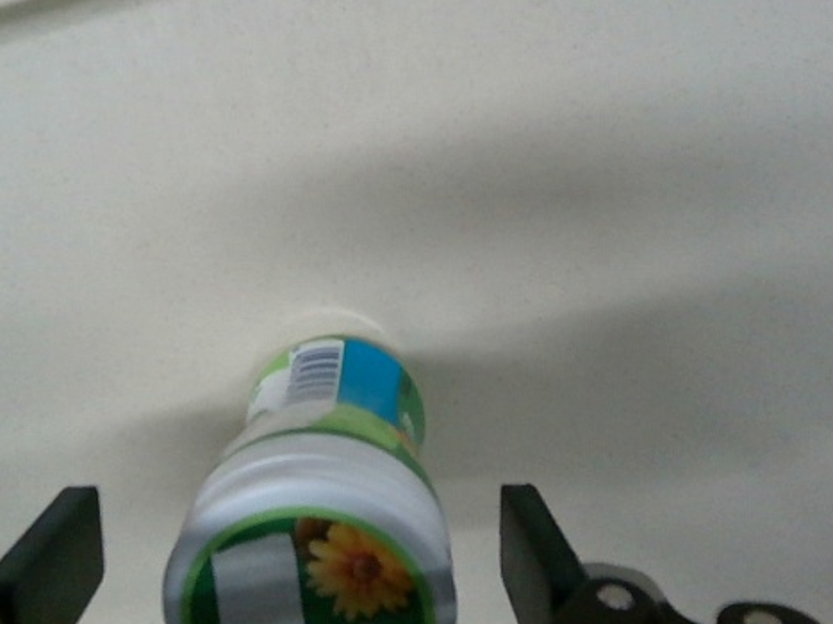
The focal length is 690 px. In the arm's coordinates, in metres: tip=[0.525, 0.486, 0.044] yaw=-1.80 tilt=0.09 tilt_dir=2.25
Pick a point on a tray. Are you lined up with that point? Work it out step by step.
Tray: pixel (625, 95)
Going straight down, the gripper lands at: (304, 491)
Offset right in the picture ≈ 0.082 m
Offset up in the picture ≈ 0.087 m
Picture right, in the arm's axes = (cos(yaw), sin(yaw)) = (cos(-1.80), sin(-1.80)) = (-0.227, -0.974)
Picture up, in the arm's axes = (-sin(yaw), cos(yaw)) = (0.974, -0.227)
Move = offset right × picture right + offset up × picture up = 0.082 × (-0.227, -0.974) + 0.087 × (0.974, -0.227) = (0.066, -0.100) m
Goal = tip + move = (0.525, 0.486) + (0.066, -0.100) = (0.591, 0.386) m
Length of the move = √(0.066² + (-0.100)²) = 0.120 m
Lined up (within 0.02 m)? 0.120 ≥ 0.02, so no
